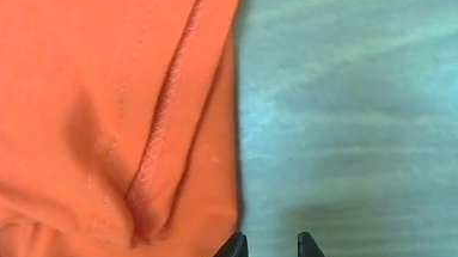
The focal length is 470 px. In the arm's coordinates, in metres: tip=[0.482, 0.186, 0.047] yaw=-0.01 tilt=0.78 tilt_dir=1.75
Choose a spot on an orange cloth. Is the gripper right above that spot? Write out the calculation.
Orange cloth: pixel (68, 118)
Spot straight below the gripper: (287, 225)
Gap right in the image: about -0.079 m
Gap up in the image: about 0.041 m
Image right, in the arm's axes = (cos(yaw), sin(yaw)) = (cos(-0.01), sin(-0.01)) = (1.000, -0.010)
Image up, in the arm's axes = (-sin(yaw), cos(yaw)) = (0.010, 1.000)
Move = gap right * image right + gap up * image up = -0.079 * (1.000, -0.010) + 0.041 * (0.010, 1.000) = (-0.079, 0.042) m
Target = tip + move = (0.482, 0.186) + (-0.079, 0.042) = (0.403, 0.228) m
Length of the move = sqrt((-0.079)^2 + 0.042^2) = 0.089 m
Lined up (within 0.02 m)? 0.089 >= 0.02, so no
